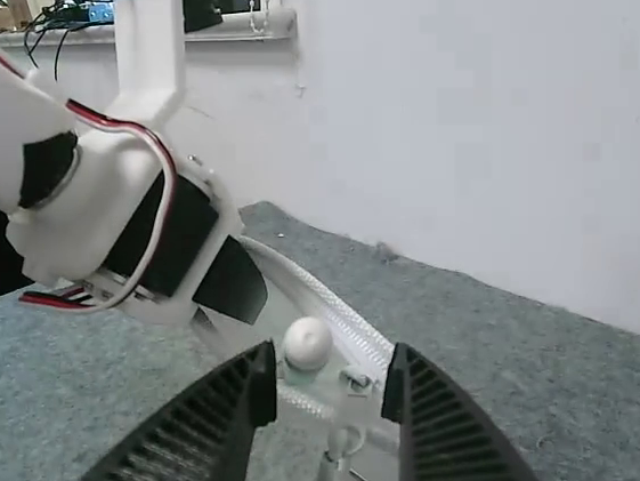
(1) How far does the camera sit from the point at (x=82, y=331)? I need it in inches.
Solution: Around 18.1 in.
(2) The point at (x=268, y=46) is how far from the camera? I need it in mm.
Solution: That's 728 mm.
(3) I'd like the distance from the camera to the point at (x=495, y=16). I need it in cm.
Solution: The point at (x=495, y=16) sits about 48.5 cm away.
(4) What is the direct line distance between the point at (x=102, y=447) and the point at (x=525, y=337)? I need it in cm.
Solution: They're about 33.1 cm apart.
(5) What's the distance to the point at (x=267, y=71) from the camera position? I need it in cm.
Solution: Estimated at 74.6 cm.
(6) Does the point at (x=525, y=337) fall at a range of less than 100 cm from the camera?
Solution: Yes
